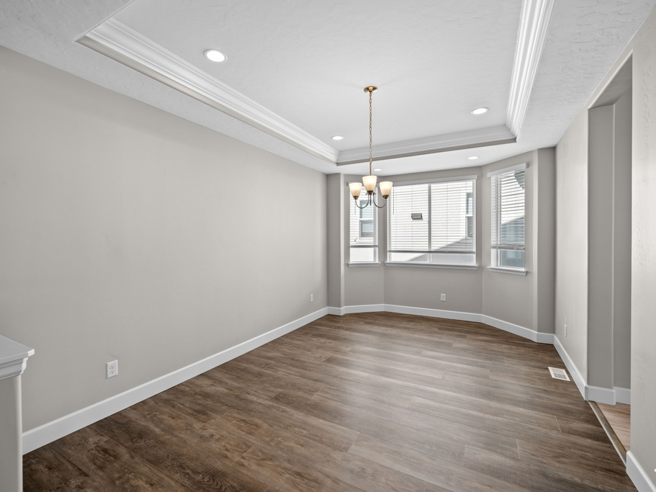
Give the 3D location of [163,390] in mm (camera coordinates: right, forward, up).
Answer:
(-1470, 2858, -1295)

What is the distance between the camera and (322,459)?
79.0 inches

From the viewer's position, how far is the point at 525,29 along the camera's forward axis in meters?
2.01

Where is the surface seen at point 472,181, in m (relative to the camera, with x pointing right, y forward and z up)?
(2.30, 5.26, 1.02)

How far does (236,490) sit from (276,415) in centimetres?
76

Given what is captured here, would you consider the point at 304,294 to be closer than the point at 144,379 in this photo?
No

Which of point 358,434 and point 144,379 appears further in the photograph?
point 144,379

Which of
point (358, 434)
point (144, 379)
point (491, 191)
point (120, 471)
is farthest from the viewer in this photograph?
point (491, 191)

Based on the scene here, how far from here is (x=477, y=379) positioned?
10.3 ft

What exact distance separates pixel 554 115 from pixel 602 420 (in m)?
2.53

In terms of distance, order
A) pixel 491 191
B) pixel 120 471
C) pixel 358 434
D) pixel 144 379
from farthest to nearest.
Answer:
pixel 491 191, pixel 144 379, pixel 358 434, pixel 120 471

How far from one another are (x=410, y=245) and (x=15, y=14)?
5.26 meters

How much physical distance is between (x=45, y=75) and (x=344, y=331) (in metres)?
4.10

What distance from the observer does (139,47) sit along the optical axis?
7.01 feet

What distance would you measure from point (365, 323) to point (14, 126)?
14.8ft

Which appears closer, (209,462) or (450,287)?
(209,462)

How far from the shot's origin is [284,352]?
385 centimetres

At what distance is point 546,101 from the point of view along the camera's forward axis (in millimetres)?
2732

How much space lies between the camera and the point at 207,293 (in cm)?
330

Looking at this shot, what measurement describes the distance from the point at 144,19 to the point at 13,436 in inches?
86.3

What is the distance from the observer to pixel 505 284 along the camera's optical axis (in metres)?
4.80

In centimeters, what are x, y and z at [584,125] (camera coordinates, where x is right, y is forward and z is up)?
(214, 279, 100)

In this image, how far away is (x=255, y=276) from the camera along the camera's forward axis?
3.98m
